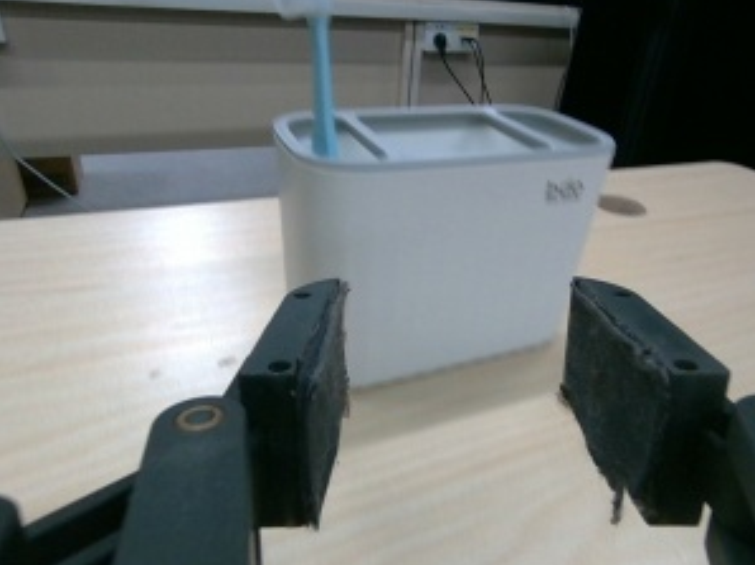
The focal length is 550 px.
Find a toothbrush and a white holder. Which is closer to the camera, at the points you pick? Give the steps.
Toothbrush: at (323, 79), depth ≈ 18.8 cm
White holder: at (442, 231), depth ≈ 22.7 cm
Comparison: 18.8 < 22.7
Closer to the camera: toothbrush
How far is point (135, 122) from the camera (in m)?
1.411
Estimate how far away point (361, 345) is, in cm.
24.3
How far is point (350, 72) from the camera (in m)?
1.547
